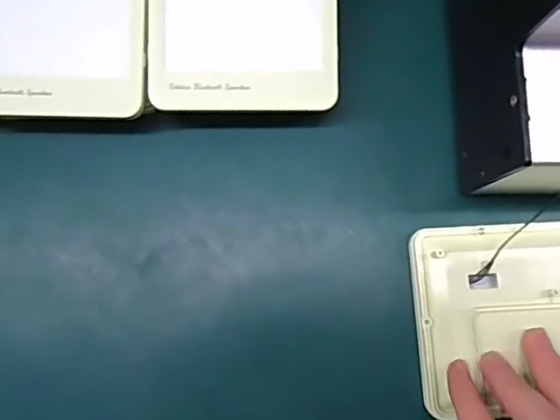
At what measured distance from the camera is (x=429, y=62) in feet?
1.078

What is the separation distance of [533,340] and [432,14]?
0.658 ft

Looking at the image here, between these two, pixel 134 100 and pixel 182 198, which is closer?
pixel 134 100

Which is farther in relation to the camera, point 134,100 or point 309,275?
point 309,275

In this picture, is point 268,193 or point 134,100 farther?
point 268,193

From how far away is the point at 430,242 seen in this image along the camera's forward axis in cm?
29.6

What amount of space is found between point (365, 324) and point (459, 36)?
0.565 ft

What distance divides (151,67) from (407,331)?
0.197 metres

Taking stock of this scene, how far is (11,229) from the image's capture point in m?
0.299

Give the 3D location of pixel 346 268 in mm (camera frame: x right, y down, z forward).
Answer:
(37, 32, 305)

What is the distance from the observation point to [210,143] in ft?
1.009

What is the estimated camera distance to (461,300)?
0.287 metres

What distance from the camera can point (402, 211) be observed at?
0.307 metres

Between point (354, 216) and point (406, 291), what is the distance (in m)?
0.050

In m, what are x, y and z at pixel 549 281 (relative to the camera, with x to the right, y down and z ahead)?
(0.141, 0.037, 0.289)

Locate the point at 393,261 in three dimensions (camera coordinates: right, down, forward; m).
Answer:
(0.063, 0.028, 0.303)

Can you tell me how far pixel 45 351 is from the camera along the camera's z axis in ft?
0.961

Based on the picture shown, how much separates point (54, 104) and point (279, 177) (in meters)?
0.126

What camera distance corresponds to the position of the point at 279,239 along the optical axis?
306mm

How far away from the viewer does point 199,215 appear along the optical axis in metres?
0.304

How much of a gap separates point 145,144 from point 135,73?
46mm
